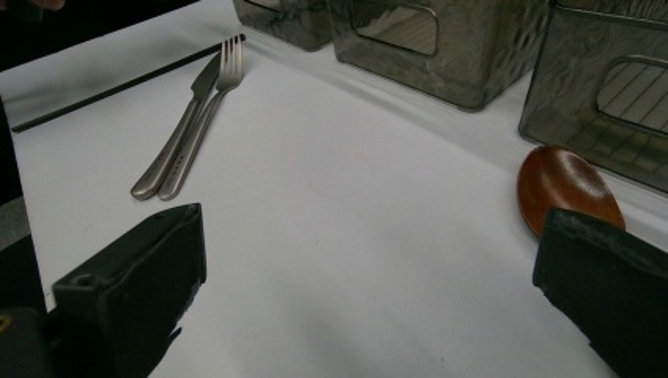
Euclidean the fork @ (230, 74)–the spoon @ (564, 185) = 283 millimetres
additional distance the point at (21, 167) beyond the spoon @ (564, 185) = 121 millimetres
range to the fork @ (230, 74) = 323 millimetres
